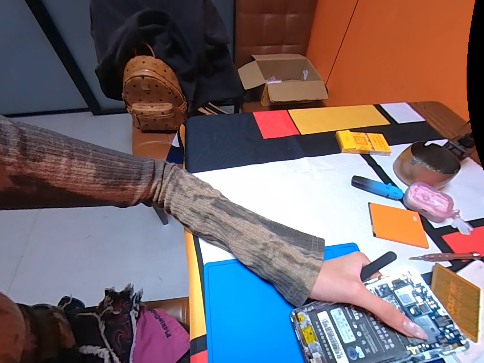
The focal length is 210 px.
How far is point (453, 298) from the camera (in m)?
0.274
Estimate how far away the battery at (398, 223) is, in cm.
34.5
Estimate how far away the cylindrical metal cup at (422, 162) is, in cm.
40.4
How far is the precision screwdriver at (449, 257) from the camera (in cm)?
31.3
